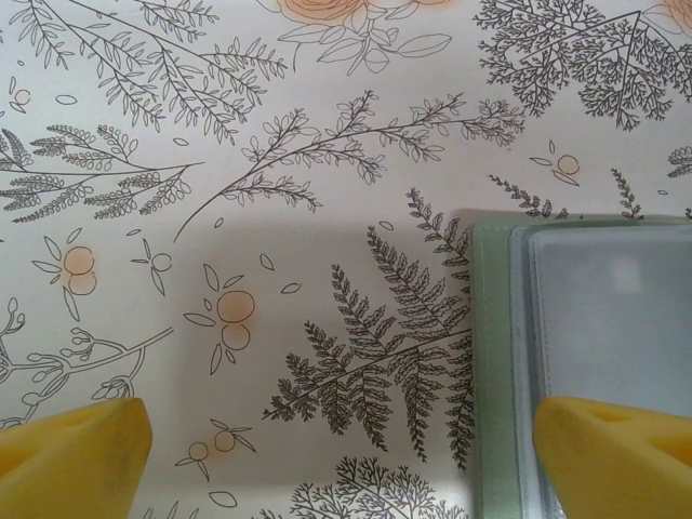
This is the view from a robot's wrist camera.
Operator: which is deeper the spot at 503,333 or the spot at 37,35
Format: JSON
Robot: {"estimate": "spot at 37,35"}
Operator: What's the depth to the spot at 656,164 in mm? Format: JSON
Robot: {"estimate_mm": 147}
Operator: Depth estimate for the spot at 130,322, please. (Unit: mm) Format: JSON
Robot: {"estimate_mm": 142}
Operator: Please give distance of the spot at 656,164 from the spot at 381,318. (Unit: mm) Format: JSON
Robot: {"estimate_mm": 112}
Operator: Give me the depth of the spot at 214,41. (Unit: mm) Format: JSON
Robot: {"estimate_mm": 158}
